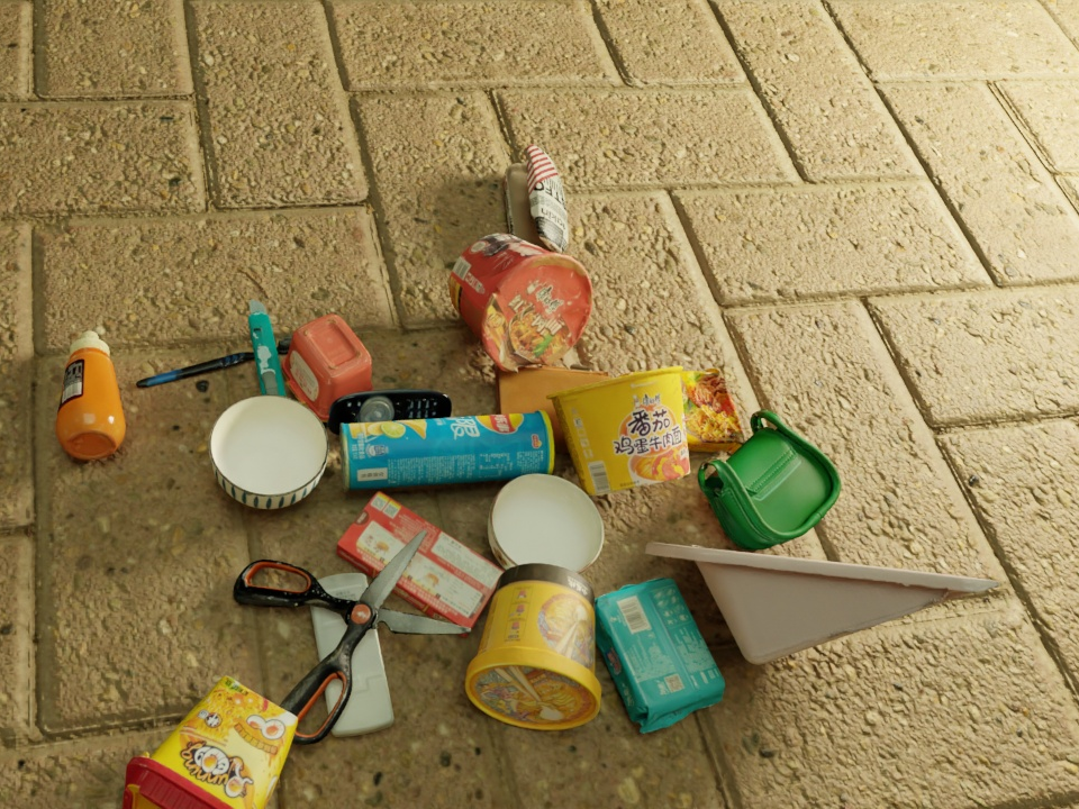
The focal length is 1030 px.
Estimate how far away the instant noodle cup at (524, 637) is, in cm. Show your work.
Opposite edges: (533, 563), (533, 730)
Physical size across the line of sight: about 15.1 cm
Apparent size = 730 - 563 = 167 px
Depth = focal length * physical size / apparent size = 1030 * 15.1 / 167 = 93.1 cm
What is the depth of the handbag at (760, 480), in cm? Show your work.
Opposite edges: (726, 536), (817, 447)
Physical size across the line of sight: about 13.2 cm
Apparent size = sqrt((817 - 726)^2 + (536 - 447)^2) = 127 px
Depth = focal length * physical size / apparent size = 1030 * 13.2 / 127 = 107.1 cm
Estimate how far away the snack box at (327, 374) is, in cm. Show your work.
Opposite edges: (318, 317), (368, 390)
Physical size across the line of sight: about 9.3 cm
Apparent size = sqrt((368 - 318)^2 + (390 - 317)^2) = 88 px
Depth = focal length * physical size / apparent size = 1030 * 9.3 / 88 = 108.9 cm
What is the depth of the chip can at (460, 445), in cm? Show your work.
Opposite edges: (343, 457), (555, 444)
Physical size across the line of sight: about 21.5 cm
Apparent size = sqrt((555 - 343)^2 + (457 - 444)^2) = 212 px
Depth = focal length * physical size / apparent size = 1030 * 21.5 / 212 = 104.5 cm
